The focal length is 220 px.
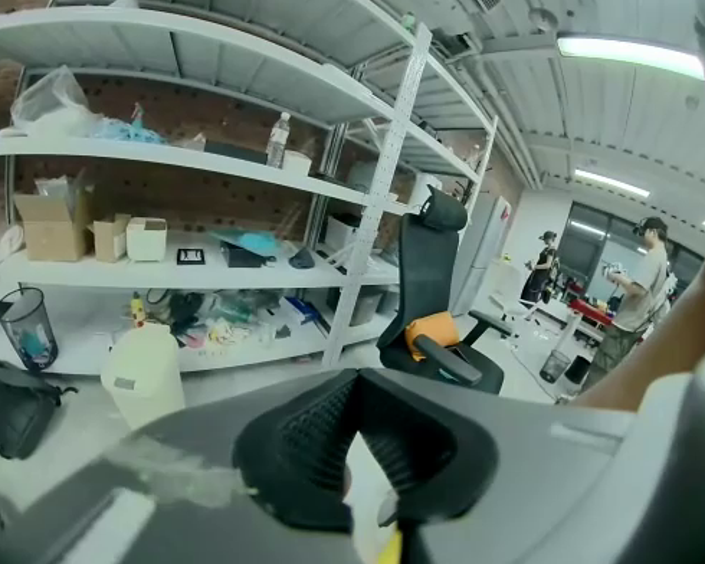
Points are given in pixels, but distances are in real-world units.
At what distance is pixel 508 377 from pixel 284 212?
2131mm

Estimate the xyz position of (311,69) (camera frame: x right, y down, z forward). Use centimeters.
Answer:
(-13.4, -69.5, 51.3)

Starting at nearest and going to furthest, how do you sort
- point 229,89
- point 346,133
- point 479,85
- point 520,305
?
point 229,89, point 346,133, point 479,85, point 520,305

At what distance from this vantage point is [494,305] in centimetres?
232.8

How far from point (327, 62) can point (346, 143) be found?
20.85 inches

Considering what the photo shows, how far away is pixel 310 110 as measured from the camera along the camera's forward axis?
0.925 meters

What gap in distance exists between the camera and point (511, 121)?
1.646m

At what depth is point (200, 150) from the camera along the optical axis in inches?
25.93

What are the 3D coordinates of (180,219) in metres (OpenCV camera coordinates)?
(-0.956, -0.327, 0.980)

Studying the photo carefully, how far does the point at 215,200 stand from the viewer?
3.427ft

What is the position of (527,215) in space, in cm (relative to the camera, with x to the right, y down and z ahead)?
(349.3, -124.6, 351.6)

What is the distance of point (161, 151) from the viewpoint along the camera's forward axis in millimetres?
427

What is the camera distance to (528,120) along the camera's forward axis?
1841 millimetres

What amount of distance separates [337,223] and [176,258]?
37.44 inches

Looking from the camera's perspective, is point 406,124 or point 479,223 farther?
point 479,223

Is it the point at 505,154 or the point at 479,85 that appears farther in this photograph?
the point at 505,154

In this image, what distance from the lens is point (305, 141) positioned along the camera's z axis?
1157 millimetres

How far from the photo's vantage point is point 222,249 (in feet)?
2.837

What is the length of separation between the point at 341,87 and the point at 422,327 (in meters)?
0.992

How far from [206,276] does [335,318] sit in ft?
2.185

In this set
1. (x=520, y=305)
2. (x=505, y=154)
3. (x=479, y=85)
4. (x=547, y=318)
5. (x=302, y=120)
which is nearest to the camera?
(x=302, y=120)

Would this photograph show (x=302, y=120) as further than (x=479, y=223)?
No

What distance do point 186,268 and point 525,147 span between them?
11.719ft
